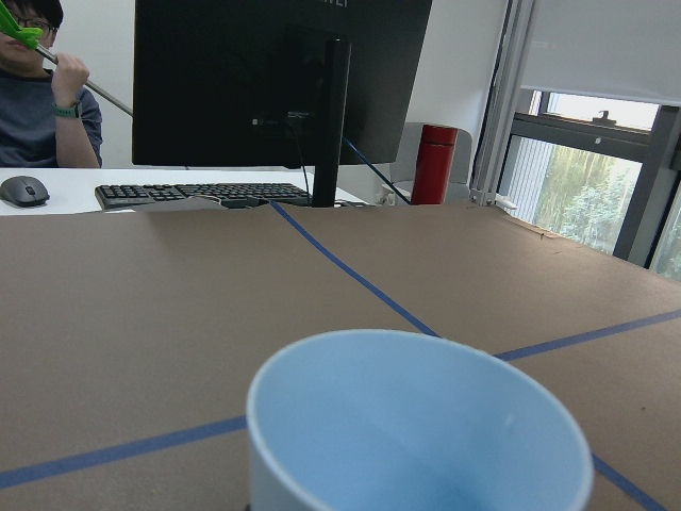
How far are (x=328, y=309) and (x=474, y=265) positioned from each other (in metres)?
0.223

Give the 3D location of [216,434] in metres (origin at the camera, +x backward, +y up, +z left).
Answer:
(-0.267, -0.098, 0.068)

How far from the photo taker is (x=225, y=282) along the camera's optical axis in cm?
44.6

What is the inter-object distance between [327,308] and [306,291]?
0.036 m

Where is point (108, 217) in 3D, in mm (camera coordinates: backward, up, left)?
(-569, 42, 270)

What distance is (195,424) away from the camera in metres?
0.273

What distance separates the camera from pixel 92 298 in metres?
0.390

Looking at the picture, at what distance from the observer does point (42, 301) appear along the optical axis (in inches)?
14.78

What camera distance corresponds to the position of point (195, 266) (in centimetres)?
47.1

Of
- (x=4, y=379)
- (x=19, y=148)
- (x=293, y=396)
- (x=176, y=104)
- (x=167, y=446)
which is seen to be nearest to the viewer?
(x=293, y=396)

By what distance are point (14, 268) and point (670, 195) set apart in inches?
85.71

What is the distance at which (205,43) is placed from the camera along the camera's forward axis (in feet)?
2.202

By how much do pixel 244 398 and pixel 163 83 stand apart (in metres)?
0.513

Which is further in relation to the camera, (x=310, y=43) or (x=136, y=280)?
(x=310, y=43)

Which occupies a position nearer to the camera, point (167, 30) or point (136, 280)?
point (136, 280)

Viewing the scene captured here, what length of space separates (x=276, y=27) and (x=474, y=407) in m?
0.683

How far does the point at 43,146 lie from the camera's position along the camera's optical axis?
4.311ft

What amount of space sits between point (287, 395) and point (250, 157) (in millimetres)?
663

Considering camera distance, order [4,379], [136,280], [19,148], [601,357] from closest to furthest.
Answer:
1. [4,379]
2. [601,357]
3. [136,280]
4. [19,148]

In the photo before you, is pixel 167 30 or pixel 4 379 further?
pixel 167 30

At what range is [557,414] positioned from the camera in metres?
0.152

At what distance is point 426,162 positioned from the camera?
2.892ft

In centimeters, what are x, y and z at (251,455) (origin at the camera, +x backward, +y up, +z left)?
(-13.0, -5.3, 2.4)
